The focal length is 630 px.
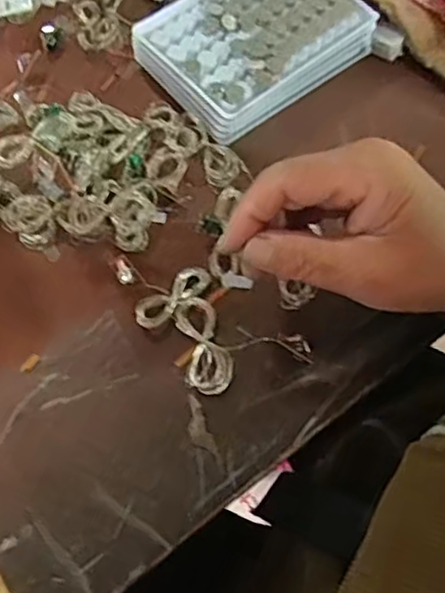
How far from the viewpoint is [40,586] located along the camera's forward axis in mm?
288

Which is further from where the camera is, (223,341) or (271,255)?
(223,341)

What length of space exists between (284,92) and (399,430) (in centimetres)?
21.2

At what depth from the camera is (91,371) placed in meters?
0.334

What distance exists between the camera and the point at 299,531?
0.380 m

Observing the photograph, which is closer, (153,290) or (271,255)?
(271,255)

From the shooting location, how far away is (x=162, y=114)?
39.9 centimetres

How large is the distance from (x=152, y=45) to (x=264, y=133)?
0.295 feet

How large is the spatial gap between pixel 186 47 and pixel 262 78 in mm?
54

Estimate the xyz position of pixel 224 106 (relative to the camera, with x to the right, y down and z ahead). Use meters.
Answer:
(-0.001, -0.114, 0.383)

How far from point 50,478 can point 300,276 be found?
157 millimetres

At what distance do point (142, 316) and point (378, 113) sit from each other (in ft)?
0.683

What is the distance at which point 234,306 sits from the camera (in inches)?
14.20

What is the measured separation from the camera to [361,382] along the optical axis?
0.349 m

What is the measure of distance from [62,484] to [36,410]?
4.0 centimetres

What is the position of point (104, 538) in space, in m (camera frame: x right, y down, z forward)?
(-0.058, 0.116, 0.301)

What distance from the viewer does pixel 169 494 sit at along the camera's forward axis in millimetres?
314

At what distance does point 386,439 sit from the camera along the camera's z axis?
38.9cm

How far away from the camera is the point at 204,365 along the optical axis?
337 millimetres

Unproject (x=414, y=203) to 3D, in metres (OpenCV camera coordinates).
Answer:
(0.078, -0.039, 0.280)
